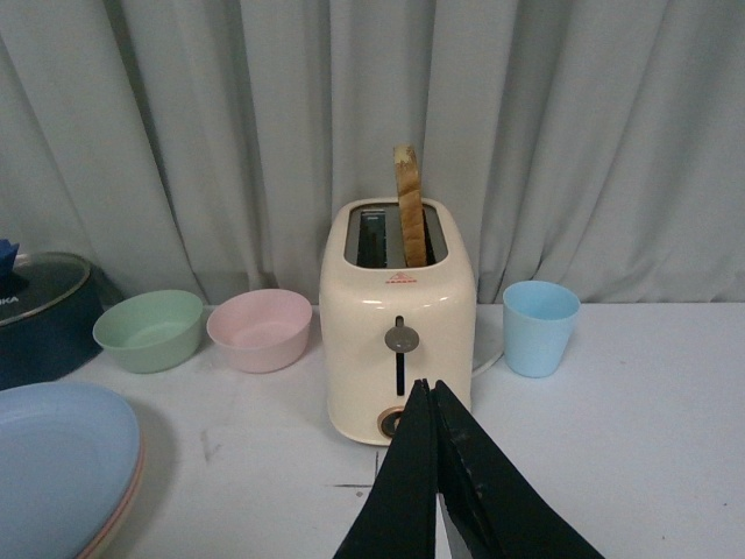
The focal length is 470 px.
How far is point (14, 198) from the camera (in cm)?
53.6
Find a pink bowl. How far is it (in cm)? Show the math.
Pixel: (260, 326)
Edge pixels: (207, 330), (307, 330)
Size in pixels = 307 - 207 = 100 px
Real size: about 11.6 cm
Depth = focal length * real size / size in pixels = 470 * 11.6 / 100 = 54.5 cm
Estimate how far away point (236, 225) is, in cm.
53.4
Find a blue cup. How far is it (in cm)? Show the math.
Pixel: (541, 309)
Edge pixels: (541, 281), (541, 376)
Size in pixels = 376 - 281 = 95 px
Real size: about 10.2 cm
Depth = focal length * real size / size in pixels = 470 * 10.2 / 95 = 50.5 cm
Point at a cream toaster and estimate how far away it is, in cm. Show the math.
Pixel: (397, 323)
Edge pixels: (321, 321), (474, 321)
Size in pixels = 474 - 321 = 153 px
Real size: about 12.1 cm
Depth = focal length * real size / size in pixels = 470 * 12.1 / 153 = 37.2 cm
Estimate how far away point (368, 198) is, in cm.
51.8
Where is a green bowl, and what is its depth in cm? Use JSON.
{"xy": [151, 332], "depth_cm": 57.3}
